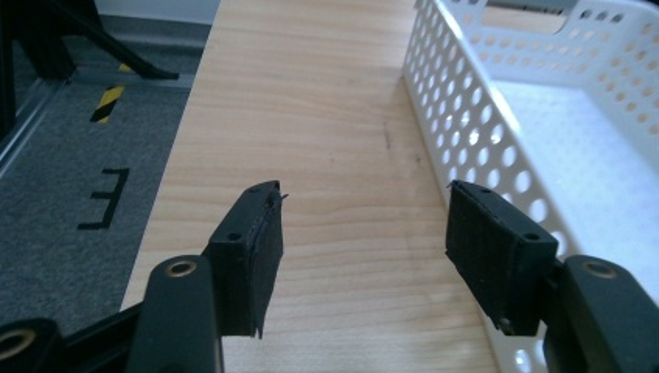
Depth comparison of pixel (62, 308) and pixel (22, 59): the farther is pixel (22, 59).
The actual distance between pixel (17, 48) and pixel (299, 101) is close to 1.506 meters.
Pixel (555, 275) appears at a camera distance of 0.071 meters.
